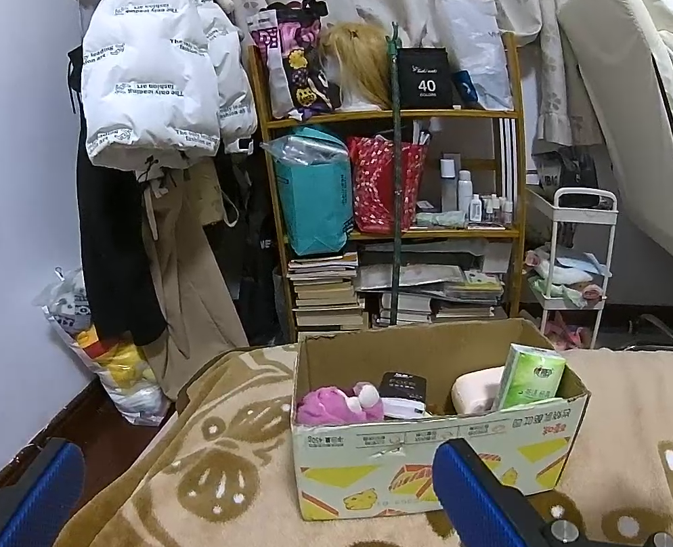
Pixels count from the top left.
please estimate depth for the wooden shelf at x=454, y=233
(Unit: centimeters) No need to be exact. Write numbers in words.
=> one hundred ten centimetres
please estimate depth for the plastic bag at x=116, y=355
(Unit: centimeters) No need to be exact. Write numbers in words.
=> ninety-eight centimetres
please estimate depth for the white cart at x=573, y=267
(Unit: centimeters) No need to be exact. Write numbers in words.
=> ninety-nine centimetres
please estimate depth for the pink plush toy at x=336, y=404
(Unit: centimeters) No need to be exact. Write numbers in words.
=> thirty centimetres
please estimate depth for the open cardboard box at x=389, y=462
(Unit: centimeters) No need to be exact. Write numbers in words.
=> twenty-nine centimetres
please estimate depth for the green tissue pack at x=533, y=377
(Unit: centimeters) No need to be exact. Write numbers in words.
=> thirty-two centimetres
